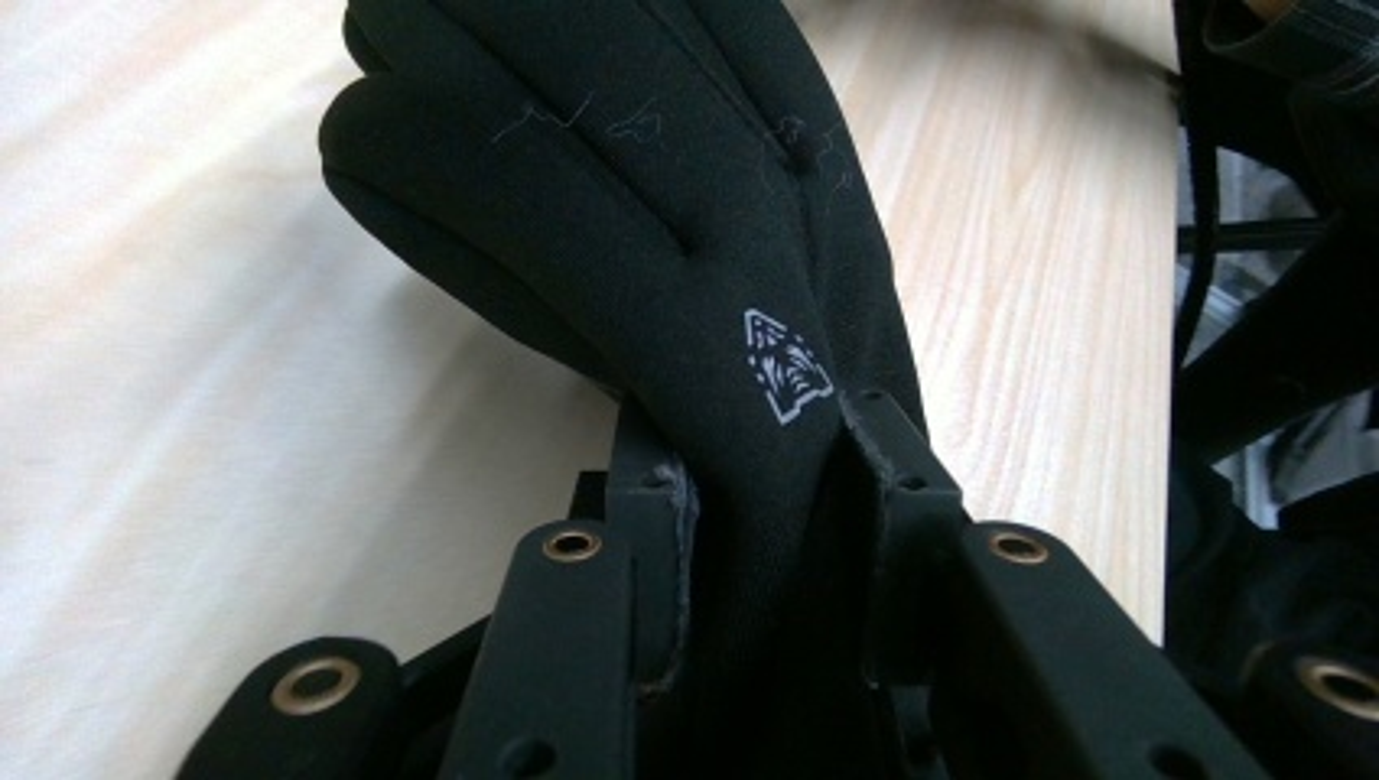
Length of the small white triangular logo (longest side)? Maybe 0.014 meters.
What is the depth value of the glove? The camera is 0.089 meters from the glove.
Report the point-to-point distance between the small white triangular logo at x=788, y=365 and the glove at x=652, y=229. About 0.024 meters, straight-line.
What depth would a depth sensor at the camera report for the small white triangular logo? It's about 0.088 meters away.
